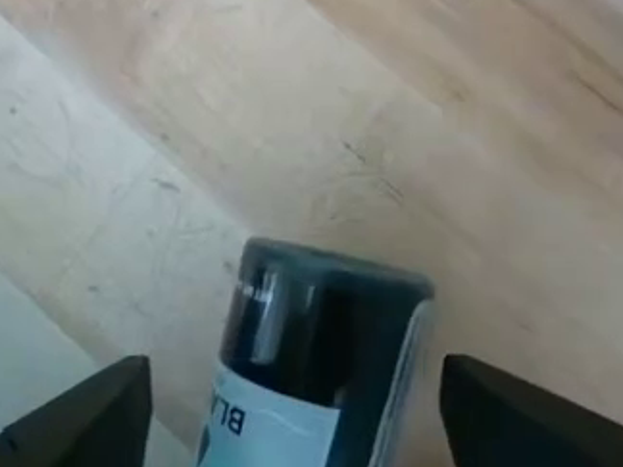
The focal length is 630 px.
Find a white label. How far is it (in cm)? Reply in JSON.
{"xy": [266, 442], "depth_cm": 9.9}
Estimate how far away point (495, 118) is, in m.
0.127
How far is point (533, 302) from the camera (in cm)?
12.7
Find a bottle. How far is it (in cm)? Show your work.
Position in the image: (329, 310)
Endpoints: (208, 420), (387, 462)
Size in the image = √((387 - 208)² + (462 - 420)²) = 184 px
Real size ≈ 3.1 cm
Distance from the camera = focal length × real size / size in the image = 630 × 3.1 / 184 = 10.6 cm
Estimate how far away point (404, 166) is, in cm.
13.1
